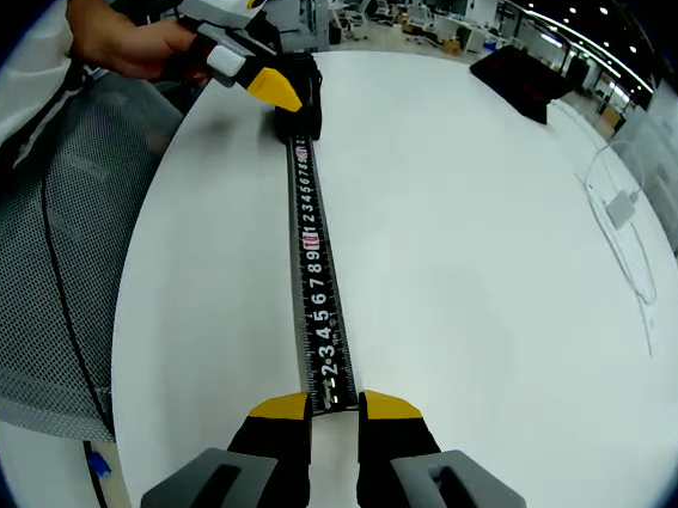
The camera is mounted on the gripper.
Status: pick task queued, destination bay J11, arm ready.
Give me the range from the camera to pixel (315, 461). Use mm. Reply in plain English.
106 mm from the camera.
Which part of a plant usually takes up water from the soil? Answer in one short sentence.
The roots usually take up water from the soil.
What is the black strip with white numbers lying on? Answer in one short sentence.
The black numbered strip is lying on a white tabletop.
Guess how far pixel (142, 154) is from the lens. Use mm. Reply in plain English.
It's about 231 mm away.
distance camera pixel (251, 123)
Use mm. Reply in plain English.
244 mm or so.
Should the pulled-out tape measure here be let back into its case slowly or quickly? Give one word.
Slowly
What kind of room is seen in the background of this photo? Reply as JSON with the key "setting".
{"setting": "office"}
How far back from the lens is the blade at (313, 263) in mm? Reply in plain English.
I'd say 154 mm.
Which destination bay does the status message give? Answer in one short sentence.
The destination bay is J11.
